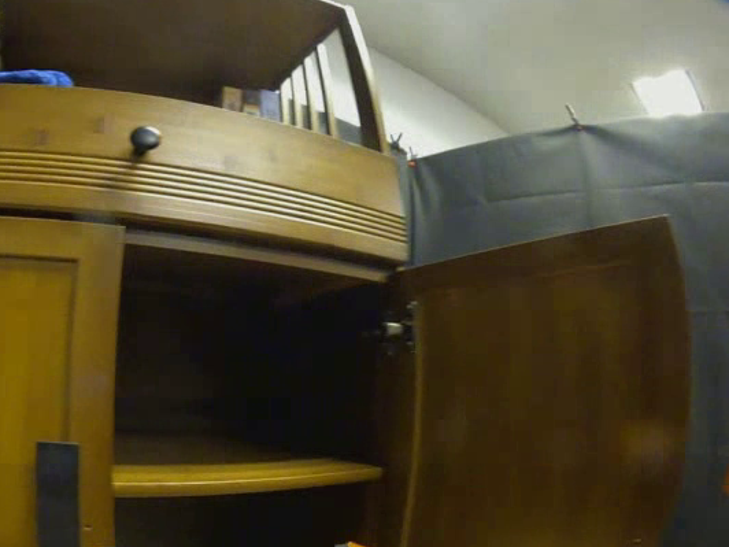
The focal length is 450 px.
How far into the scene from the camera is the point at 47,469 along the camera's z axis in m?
0.198

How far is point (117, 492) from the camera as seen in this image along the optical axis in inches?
9.87

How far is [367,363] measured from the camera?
478mm

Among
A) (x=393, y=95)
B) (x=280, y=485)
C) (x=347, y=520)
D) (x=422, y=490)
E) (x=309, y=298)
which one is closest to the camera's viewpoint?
(x=280, y=485)

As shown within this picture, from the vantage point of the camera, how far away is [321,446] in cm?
51.2

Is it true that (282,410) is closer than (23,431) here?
No

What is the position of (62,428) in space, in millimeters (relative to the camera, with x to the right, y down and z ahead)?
(-209, 122, 236)

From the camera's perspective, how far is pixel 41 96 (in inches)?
11.69

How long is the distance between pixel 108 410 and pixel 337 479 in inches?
9.01

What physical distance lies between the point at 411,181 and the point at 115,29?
1120mm

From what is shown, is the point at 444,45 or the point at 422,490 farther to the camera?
the point at 444,45

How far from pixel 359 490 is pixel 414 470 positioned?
0.303ft

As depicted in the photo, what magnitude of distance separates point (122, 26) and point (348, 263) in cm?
67.5

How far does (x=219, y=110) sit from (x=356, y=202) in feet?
0.583

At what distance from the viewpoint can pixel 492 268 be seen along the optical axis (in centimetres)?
39.3

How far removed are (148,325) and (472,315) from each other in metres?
0.544

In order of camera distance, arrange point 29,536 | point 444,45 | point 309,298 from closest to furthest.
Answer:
point 29,536
point 309,298
point 444,45

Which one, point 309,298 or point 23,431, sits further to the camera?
point 309,298

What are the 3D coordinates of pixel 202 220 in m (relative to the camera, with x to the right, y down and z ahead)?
(-0.133, -0.054, 0.350)

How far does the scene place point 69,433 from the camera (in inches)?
9.31

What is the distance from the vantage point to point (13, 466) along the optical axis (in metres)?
0.204

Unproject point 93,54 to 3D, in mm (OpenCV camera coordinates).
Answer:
(-466, -530, 654)

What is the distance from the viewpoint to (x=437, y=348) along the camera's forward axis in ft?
1.351
